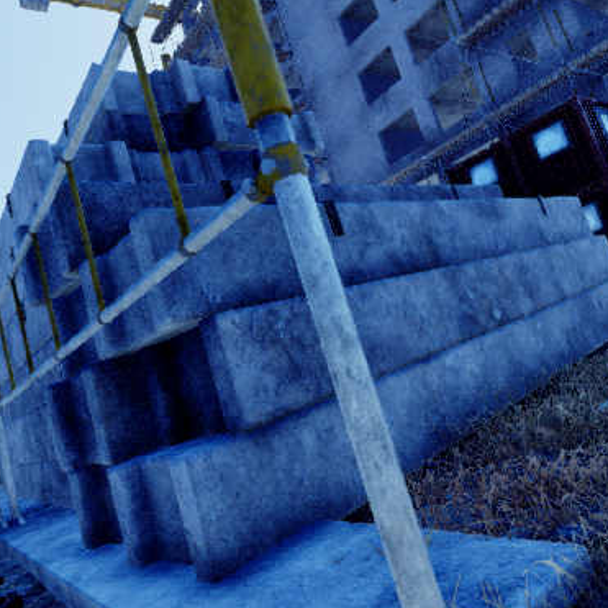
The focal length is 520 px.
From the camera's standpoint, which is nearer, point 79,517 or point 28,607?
point 28,607

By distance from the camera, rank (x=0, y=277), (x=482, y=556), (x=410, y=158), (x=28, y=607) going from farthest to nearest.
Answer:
(x=410, y=158), (x=0, y=277), (x=28, y=607), (x=482, y=556)

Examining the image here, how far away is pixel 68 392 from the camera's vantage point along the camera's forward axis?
239cm

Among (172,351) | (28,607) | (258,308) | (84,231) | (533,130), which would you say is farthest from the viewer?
(533,130)

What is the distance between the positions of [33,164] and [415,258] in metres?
2.34

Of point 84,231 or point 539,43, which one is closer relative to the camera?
point 84,231

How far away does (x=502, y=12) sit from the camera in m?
22.3

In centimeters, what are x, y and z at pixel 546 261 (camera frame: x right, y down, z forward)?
(163, -30, 347)

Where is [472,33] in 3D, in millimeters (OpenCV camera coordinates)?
(7904, -12701, 23362)

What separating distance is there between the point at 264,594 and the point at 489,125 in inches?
1053

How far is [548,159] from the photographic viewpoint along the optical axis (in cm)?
1546

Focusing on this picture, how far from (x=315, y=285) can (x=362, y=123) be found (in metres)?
32.8

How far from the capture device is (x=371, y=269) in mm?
2312

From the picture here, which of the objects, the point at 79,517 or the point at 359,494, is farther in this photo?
the point at 79,517

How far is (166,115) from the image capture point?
13.2 feet

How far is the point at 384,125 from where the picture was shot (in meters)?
30.1

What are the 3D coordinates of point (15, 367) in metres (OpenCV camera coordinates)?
(-2.39, 0.51, 4.46)

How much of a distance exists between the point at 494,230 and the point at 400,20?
29227mm

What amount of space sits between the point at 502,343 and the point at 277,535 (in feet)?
5.51

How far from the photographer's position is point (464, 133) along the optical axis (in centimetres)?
2423

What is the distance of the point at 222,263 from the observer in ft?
5.89

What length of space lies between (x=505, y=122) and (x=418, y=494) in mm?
26080

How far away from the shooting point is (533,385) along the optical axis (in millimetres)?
2875
